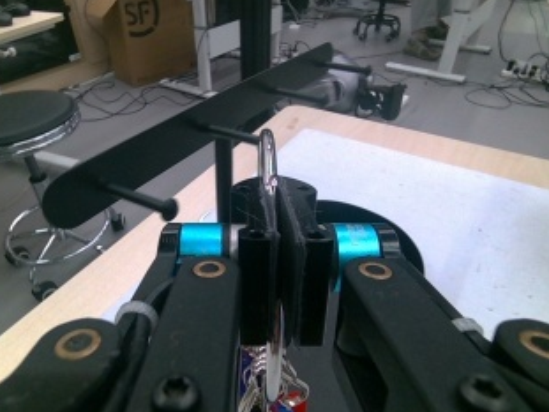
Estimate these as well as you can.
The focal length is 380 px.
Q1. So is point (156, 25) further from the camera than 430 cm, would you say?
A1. No.

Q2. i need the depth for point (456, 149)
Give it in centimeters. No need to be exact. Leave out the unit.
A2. 58

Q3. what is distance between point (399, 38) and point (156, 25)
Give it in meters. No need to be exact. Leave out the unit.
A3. 1.96

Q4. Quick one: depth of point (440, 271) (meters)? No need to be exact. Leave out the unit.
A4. 0.37

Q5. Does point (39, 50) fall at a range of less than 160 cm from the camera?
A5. No.

